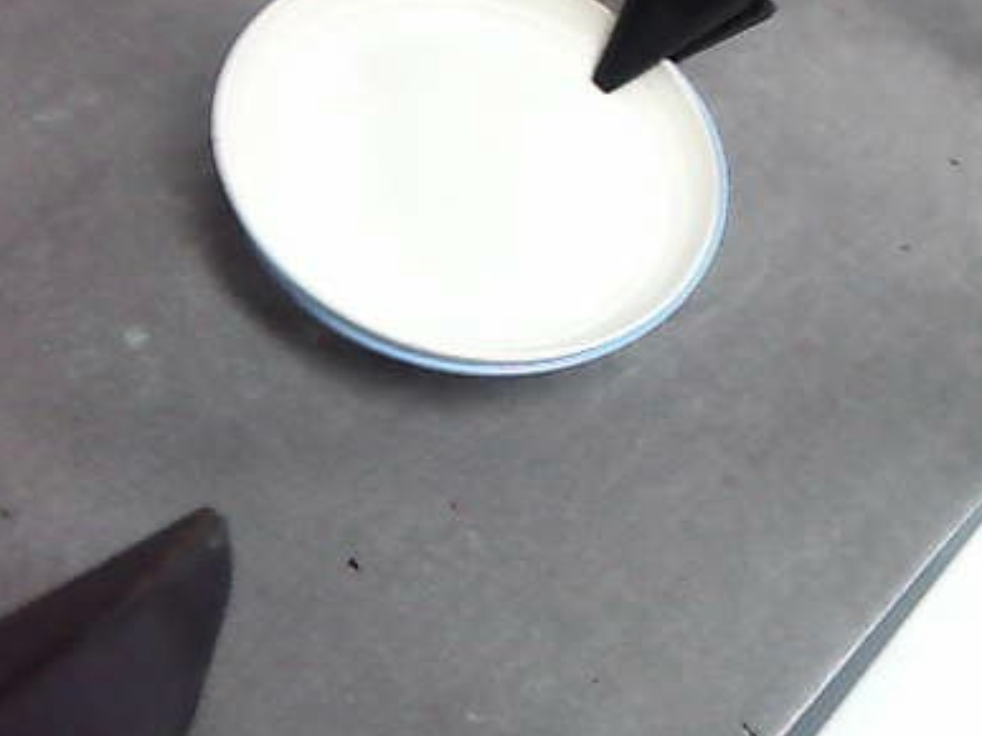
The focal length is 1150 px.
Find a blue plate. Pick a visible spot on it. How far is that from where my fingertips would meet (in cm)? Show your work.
Where the fingertips would meet: at (670, 534), depth ~ 12.3 cm
Blue plate: at (496, 364), depth ~ 44.6 cm
Forward = object depth - fingertip depth = 44.6 - 12.3 = 32.3 cm
Right of the fingertips ~ -6.5 cm
Down from the fingertips ~ 1.2 cm
Straight-line distance = sqrt(forward**2 + right**2 + down**2) = sqrt(32.3**2 + (-6.5)**2 + 1.2**2) = 33.0 cm
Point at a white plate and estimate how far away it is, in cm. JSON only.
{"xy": [465, 153], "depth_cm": 51.5}
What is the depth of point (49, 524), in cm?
41.6
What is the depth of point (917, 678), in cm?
44.5
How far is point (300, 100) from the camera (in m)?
0.496
